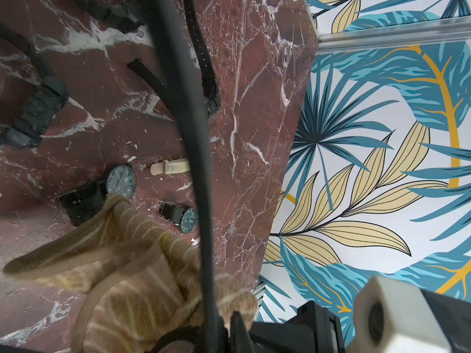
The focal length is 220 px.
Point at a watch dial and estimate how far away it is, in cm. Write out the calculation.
Location: (122, 180)
Edges: (107, 177), (135, 183)
Size in the image = √((135 − 107)² + (183 − 177)²) = 29 px
Physical size ≈ 3.3 cm
Distance = focal length × physical size ÷ size in the image = 220 × 3.3 ÷ 29 = 25.0 cm
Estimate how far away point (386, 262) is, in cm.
57.3
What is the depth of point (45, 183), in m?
0.203
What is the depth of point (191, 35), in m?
0.280
